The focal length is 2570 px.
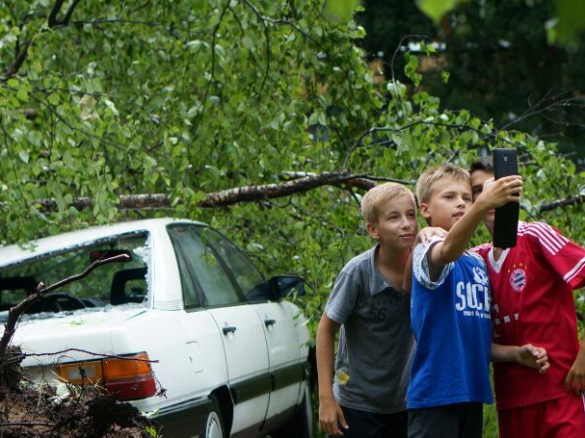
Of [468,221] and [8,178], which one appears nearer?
[468,221]

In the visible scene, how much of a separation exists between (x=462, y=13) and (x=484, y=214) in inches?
1670

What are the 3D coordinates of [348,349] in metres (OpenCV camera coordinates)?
(0.21, 0.50, 9.79)

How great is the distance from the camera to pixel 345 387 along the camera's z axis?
970cm

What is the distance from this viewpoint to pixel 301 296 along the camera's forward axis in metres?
16.9

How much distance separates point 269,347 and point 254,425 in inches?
32.1

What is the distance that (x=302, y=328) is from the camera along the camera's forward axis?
17.5 metres

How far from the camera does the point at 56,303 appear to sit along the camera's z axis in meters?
13.2

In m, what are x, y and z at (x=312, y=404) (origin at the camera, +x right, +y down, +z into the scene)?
(0.15, 1.40, 19.30)

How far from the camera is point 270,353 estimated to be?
51.9 ft

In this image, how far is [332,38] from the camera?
16219 millimetres

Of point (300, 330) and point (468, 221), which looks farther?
point (300, 330)

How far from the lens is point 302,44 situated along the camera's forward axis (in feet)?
54.1

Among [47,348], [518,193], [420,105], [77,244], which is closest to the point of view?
[518,193]

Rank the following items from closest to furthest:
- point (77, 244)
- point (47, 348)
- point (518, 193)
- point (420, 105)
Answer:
1. point (518, 193)
2. point (47, 348)
3. point (77, 244)
4. point (420, 105)

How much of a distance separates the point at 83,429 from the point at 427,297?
131 centimetres

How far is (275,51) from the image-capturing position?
17.0m

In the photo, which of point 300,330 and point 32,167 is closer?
point 32,167

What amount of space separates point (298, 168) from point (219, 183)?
0.57m

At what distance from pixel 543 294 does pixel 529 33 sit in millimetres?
40619

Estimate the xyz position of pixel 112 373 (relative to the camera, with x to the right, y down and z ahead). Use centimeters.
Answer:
(-82, 71, 1176)

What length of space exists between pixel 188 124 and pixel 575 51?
1284 inches

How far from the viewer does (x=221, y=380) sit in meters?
13.6
